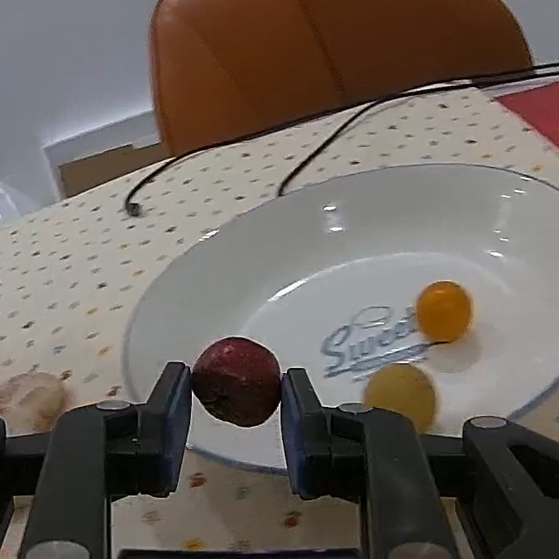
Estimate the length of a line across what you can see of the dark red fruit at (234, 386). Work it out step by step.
Real size ≈ 1.8 cm
Endpoints: (219, 418), (257, 343)
Size in pixels = √((257 − 219)² + (418 − 343)²) = 84 px
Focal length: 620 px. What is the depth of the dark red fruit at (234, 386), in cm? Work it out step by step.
Distance = focal length × real size / size in pixels = 620 × 1.8 / 84 = 13.3 cm
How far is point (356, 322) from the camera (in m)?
0.275
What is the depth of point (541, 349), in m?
0.207
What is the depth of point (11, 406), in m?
0.280
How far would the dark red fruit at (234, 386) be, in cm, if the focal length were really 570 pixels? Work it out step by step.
Distance = focal length × real size / size in pixels = 570 × 1.8 / 84 = 12.2 cm
